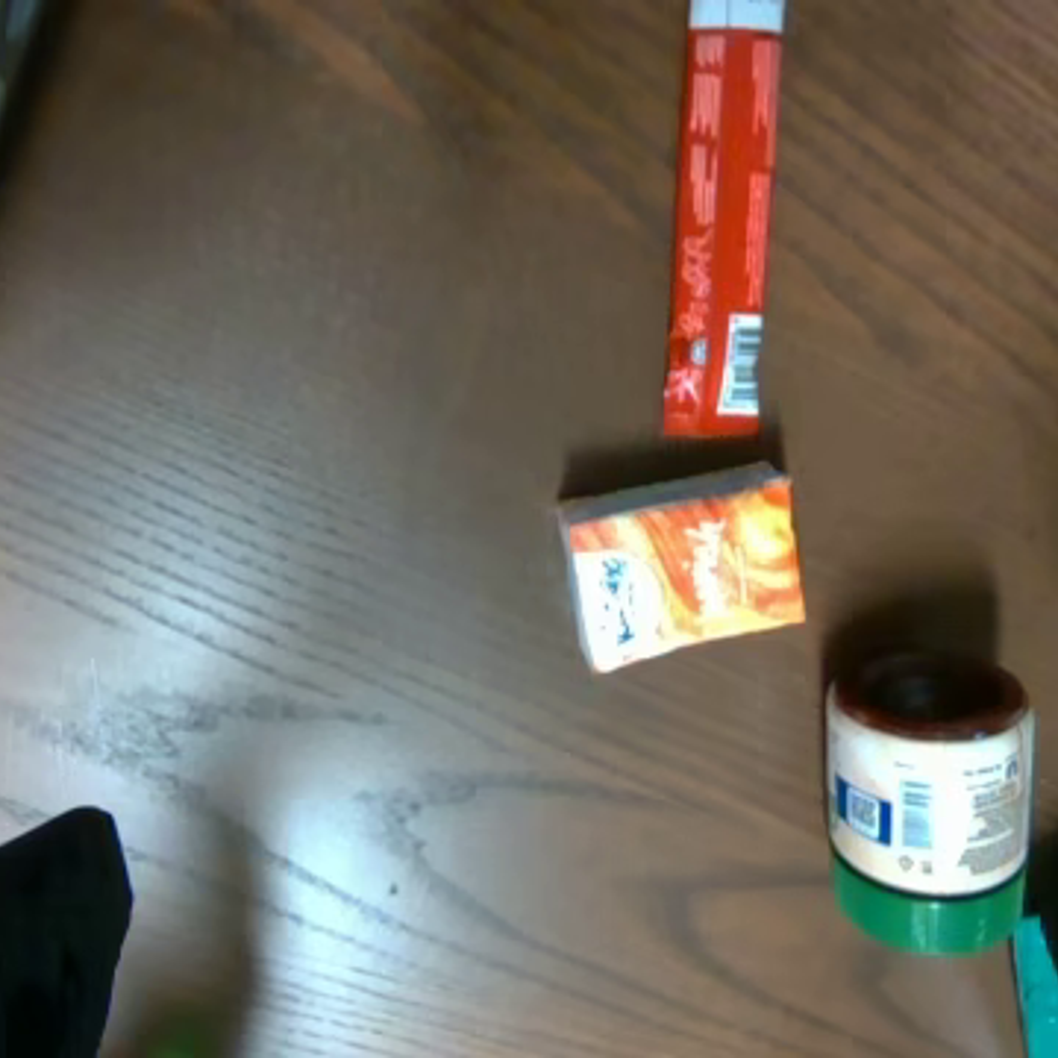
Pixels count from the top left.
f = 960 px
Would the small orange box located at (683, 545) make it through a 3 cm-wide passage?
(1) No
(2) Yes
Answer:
1
